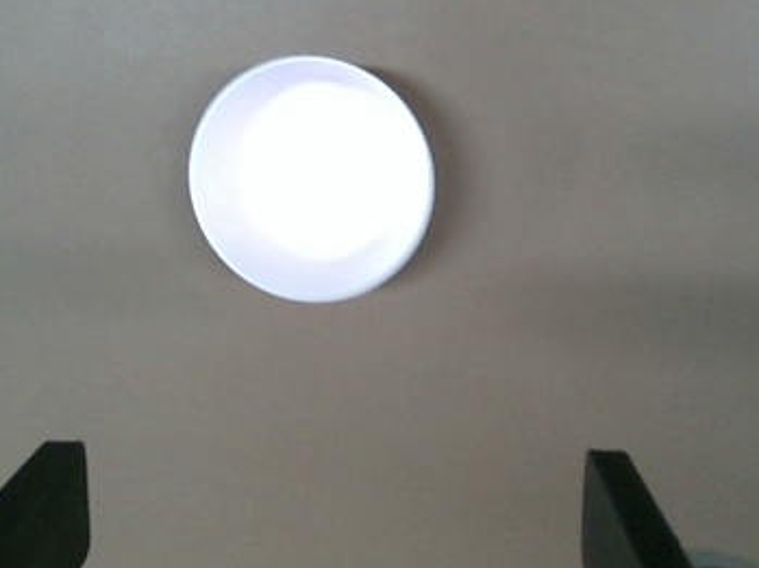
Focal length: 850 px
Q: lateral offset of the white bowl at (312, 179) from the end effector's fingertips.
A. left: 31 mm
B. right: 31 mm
A. left: 31 mm
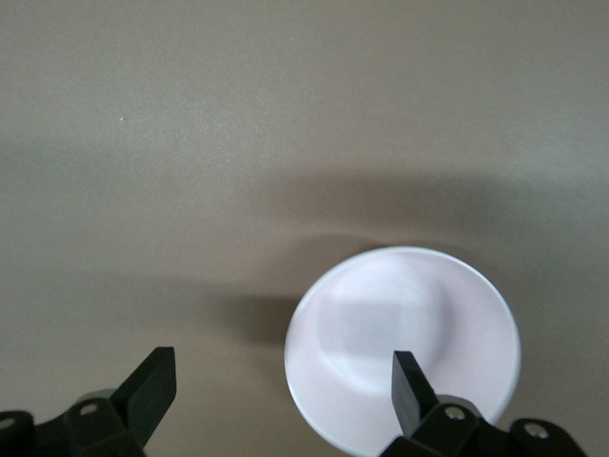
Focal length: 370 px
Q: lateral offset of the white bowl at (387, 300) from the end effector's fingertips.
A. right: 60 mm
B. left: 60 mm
A. right: 60 mm
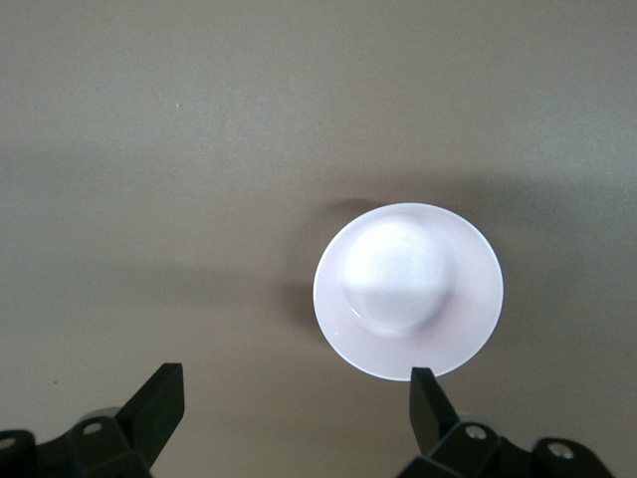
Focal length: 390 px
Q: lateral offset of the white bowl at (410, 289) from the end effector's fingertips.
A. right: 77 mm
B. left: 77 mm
A. right: 77 mm
